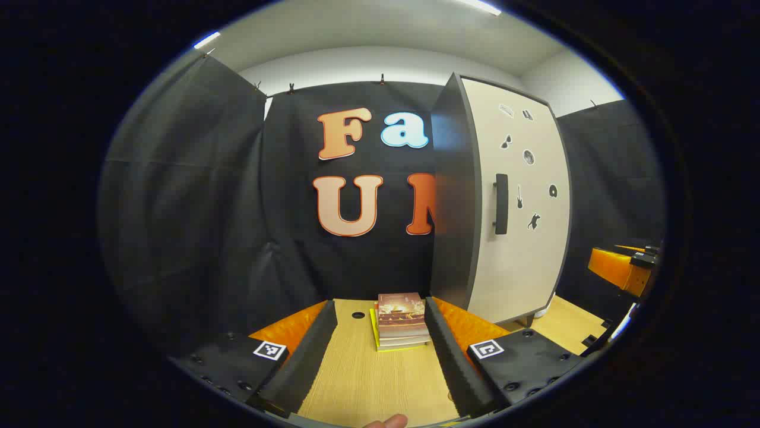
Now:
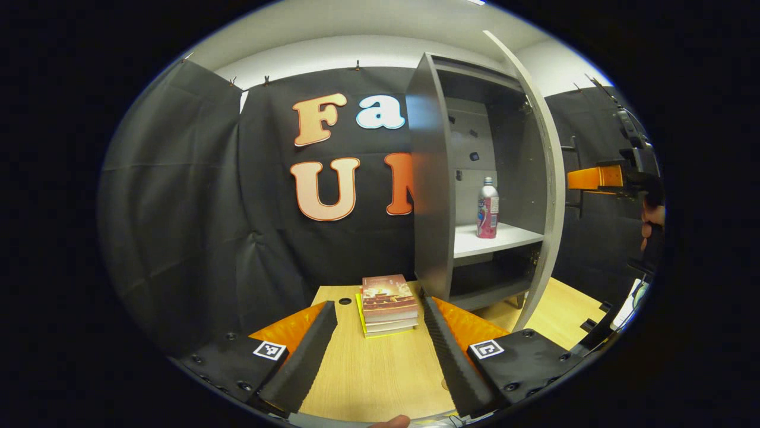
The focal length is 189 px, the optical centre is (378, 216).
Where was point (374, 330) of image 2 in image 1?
[387, 344]
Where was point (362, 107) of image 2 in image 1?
[387, 124]
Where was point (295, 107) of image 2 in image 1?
[321, 119]
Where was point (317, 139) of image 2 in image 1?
[341, 154]
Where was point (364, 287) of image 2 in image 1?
[380, 303]
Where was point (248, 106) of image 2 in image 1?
[272, 113]
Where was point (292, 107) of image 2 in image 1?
[317, 118]
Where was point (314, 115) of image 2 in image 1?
[340, 128]
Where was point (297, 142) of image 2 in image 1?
[321, 156]
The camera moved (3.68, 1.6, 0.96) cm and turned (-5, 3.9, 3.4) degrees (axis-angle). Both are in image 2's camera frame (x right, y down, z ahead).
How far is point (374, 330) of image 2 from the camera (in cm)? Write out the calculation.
Same point in image 1: (387, 344)
Lens distortion: too large to triangulate
Estimated depth ≈ 51.6 cm
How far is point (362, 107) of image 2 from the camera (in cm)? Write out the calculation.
Same point in image 1: (387, 124)
Lens distortion: too large to triangulate
Estimated depth ≈ 84.5 cm
